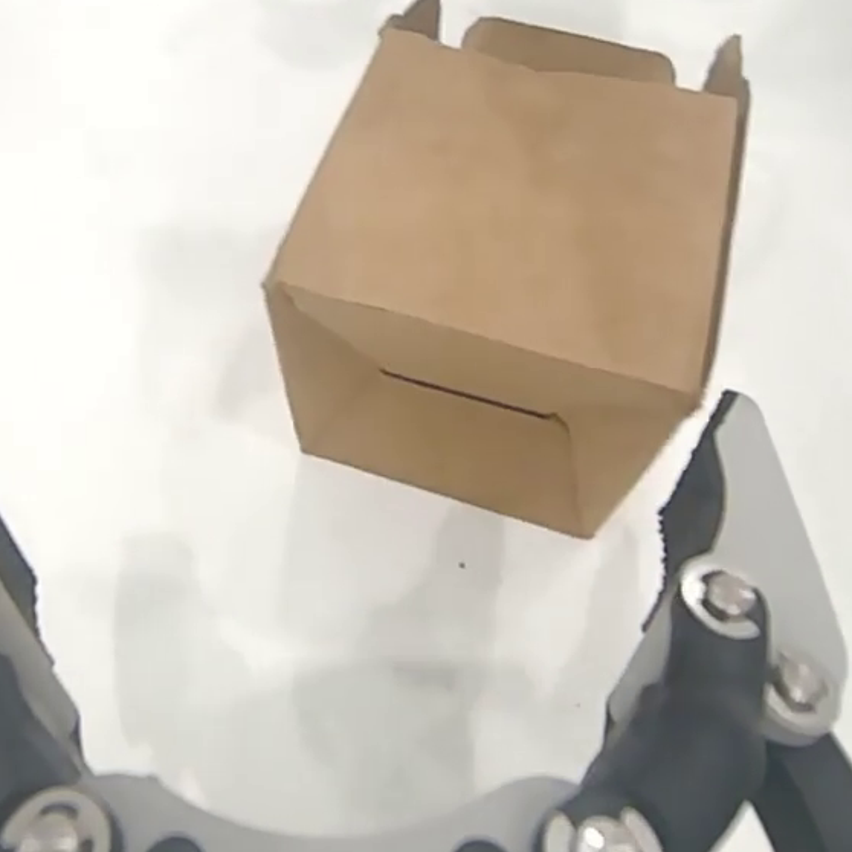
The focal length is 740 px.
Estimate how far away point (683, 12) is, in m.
0.295
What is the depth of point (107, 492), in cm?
20.1
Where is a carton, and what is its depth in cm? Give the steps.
Location: (509, 274)
Opposite edges: (284, 237), (724, 299)
Span in pixels = √((724 - 284)² + (299 - 237)²) = 444 px
Real span ≈ 8.1 cm
Depth = focal length · real span / span in pixels = 740 · 8.1 / 444 = 13.5 cm
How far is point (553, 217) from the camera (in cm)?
14.0
